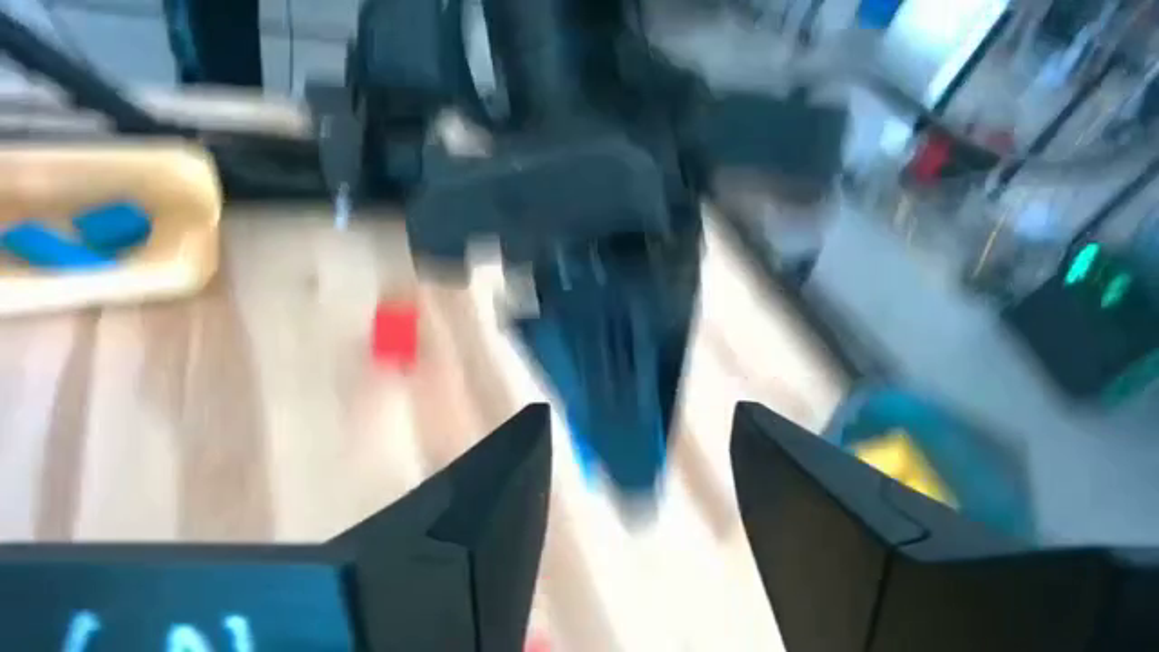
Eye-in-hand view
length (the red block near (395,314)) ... 48 mm
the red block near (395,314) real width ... 32 mm
